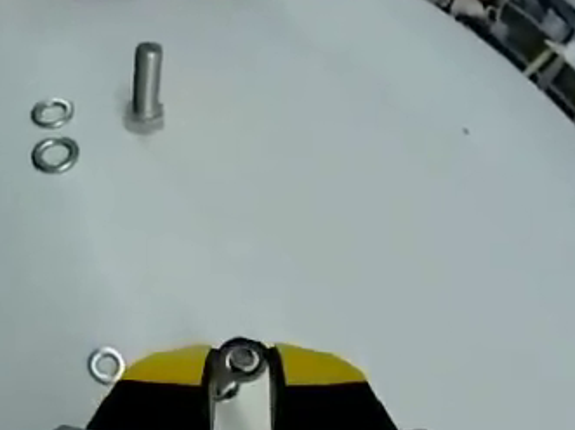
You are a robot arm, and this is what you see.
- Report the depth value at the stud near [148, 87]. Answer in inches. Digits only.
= 9.3
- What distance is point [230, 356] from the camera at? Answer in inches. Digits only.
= 4.8
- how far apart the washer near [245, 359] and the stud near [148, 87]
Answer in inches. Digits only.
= 7.9
